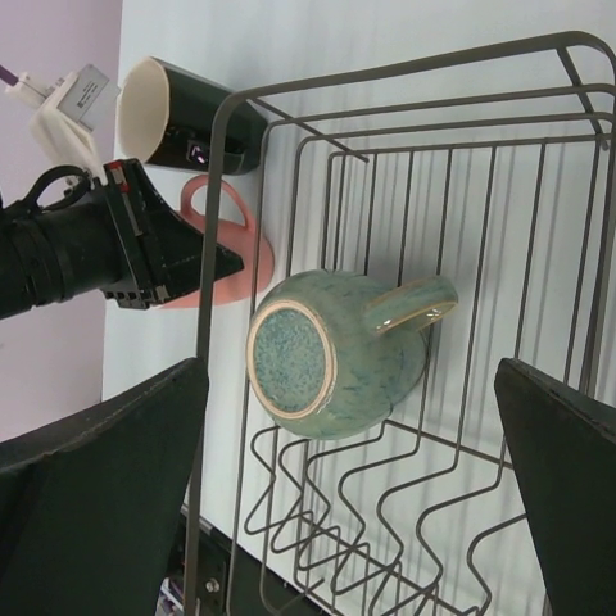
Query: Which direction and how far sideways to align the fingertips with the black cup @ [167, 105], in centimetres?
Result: Estimate: 13.9 centimetres to the left.
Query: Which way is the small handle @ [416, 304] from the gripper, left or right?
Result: I'd say right.
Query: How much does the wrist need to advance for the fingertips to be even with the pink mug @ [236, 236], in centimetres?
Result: Around 23.8 centimetres to go.
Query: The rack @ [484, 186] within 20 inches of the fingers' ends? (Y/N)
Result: Y
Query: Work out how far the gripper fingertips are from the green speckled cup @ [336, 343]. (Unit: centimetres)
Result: About 12.5 centimetres.
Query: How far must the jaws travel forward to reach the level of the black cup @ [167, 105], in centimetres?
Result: About 27.4 centimetres along the axis.
